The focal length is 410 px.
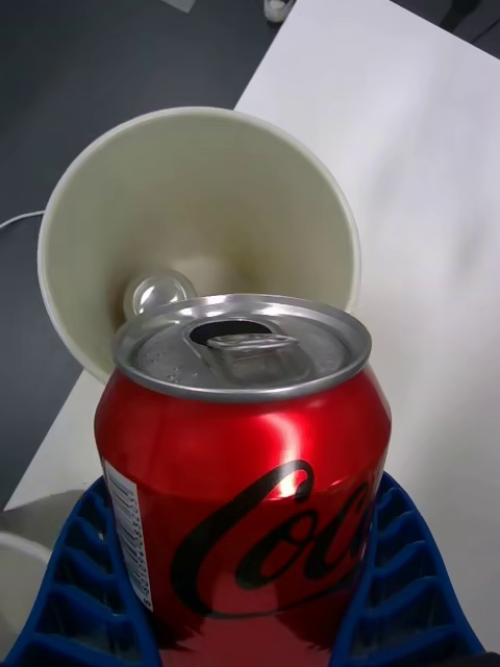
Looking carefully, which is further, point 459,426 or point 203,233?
point 459,426

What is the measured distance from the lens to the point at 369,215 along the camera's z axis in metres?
0.55

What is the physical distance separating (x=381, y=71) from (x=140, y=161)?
0.47m

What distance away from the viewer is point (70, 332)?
251 mm

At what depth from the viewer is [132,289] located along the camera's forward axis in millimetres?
393

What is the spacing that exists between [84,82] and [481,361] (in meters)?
1.50

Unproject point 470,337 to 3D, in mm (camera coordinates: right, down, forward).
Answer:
(292, 2, 535)

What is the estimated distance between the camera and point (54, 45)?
1401 mm

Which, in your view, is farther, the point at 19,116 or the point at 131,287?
the point at 19,116

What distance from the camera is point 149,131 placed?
285 millimetres

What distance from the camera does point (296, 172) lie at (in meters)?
0.30

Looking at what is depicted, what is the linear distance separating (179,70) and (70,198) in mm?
1430

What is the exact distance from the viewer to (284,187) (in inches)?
12.60

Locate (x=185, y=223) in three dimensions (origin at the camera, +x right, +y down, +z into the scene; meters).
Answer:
(-0.061, -0.110, 0.402)

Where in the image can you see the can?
(245, 459)

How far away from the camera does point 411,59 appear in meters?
0.60

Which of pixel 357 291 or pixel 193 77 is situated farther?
pixel 193 77

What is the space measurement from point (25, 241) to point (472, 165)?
3.963 feet
